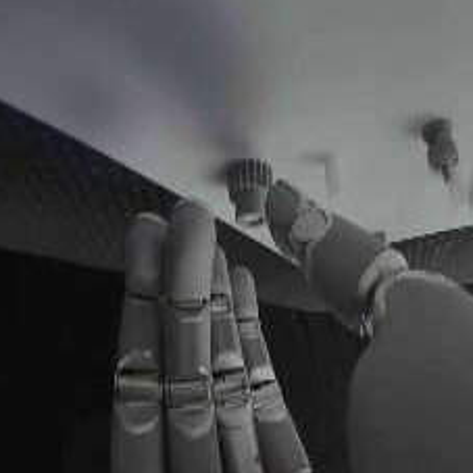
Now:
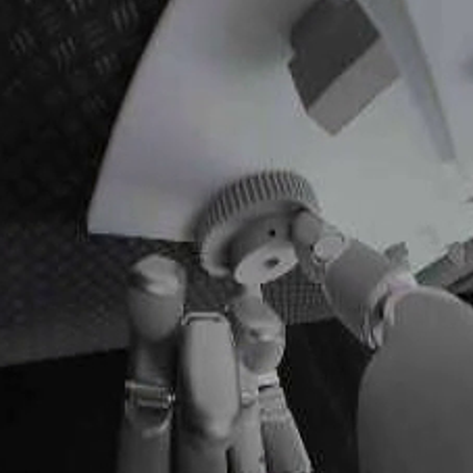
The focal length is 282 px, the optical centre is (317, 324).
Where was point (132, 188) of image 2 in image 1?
moved
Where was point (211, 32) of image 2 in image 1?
out of view
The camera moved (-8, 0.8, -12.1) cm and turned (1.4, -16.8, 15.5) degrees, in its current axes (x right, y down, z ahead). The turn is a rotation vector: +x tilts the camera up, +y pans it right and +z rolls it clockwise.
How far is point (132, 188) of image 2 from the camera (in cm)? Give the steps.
Same point in image 1: it moved, so can't triangulate
Depth by eye ≈ 8.2 cm
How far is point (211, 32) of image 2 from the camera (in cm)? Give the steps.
Same point in image 1: out of view, so can't triangulate
Depth by eye ≈ 5.0 cm
